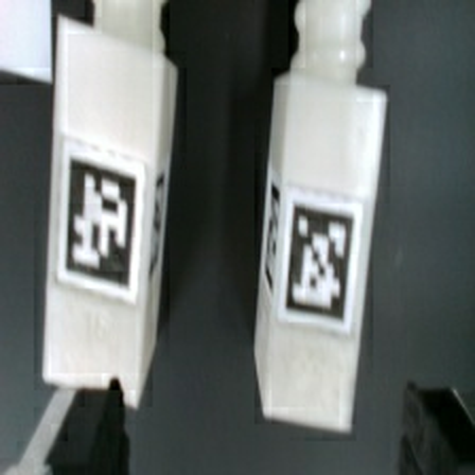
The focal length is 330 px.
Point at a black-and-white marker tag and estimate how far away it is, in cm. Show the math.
Position in the image: (100, 191)
Endpoints: (60, 219), (138, 221)
Span in pixels = sqrt((138 - 60)**2 + (221 - 219)**2) = 78 px
Physical span ~ 2.3 cm
Depth = focal length * physical span / span in pixels = 330 * 2.3 / 78 = 9.7 cm
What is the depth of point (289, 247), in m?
0.107
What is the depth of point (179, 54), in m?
0.125
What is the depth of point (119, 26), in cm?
10.1
